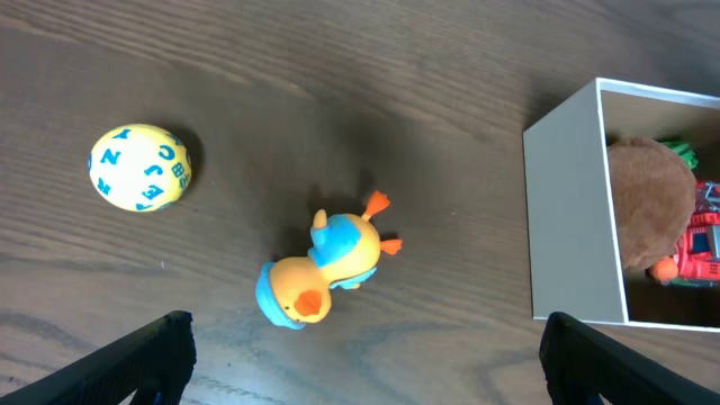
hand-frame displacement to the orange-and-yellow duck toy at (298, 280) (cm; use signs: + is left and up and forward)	[+5, -9, +14]
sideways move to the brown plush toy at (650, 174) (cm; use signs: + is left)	-23
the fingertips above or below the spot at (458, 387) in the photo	above
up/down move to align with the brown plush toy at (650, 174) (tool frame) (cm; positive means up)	-4
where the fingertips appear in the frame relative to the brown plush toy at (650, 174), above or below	below
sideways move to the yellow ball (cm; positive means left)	+15
